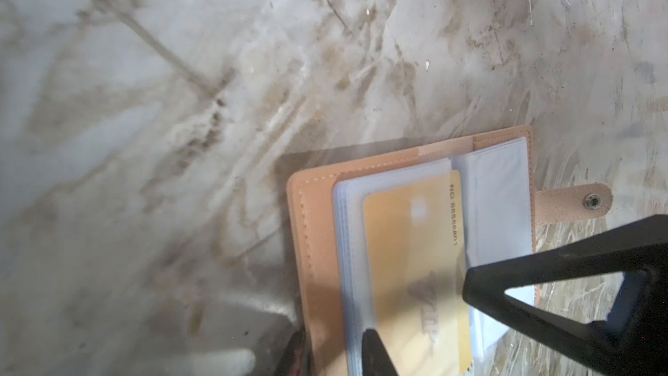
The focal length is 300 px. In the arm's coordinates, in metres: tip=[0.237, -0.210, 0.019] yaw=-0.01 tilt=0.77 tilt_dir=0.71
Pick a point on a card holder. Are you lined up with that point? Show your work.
Card holder: at (309, 223)
Spot straight below the gripper: (333, 345)
Error right in the image ≈ -0.008 m
Error up in the image ≈ 0.037 m
Image right, in the arm's axes = (cos(yaw), sin(yaw)) = (cos(-0.01), sin(-0.01)) = (1.000, -0.010)
Image up, in the arm's axes = (-sin(yaw), cos(yaw)) = (0.010, 1.000)
Move = error right × image right + error up × image up = -0.008 × (1.000, -0.010) + 0.037 × (0.010, 1.000) = (-0.008, 0.037) m
Target = tip + move = (0.237, -0.210) + (-0.008, 0.037) = (0.229, -0.173) m
Length of the move = √((-0.008)² + 0.037²) = 0.038 m
Lined up (within 0.02 m)? 0.038 ≥ 0.02, so no
